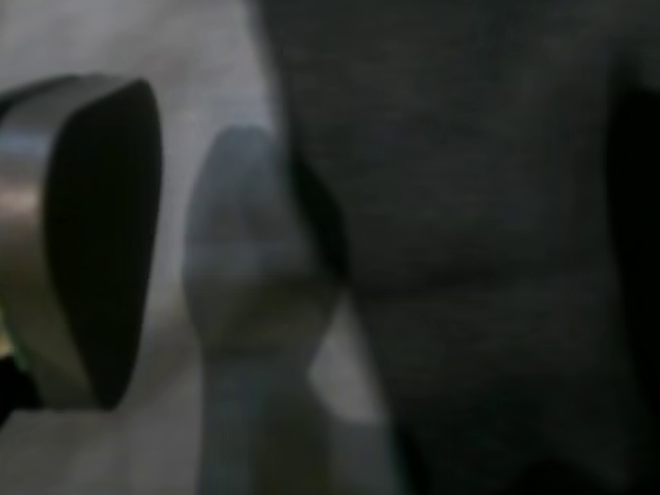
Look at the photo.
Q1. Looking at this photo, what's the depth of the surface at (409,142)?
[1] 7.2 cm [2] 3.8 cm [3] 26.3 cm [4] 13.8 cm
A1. 4

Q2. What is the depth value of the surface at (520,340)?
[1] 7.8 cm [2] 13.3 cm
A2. 2

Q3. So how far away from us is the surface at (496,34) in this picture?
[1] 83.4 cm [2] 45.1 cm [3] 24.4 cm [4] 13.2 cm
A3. 4

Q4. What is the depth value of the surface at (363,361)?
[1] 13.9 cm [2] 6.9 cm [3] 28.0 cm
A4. 1

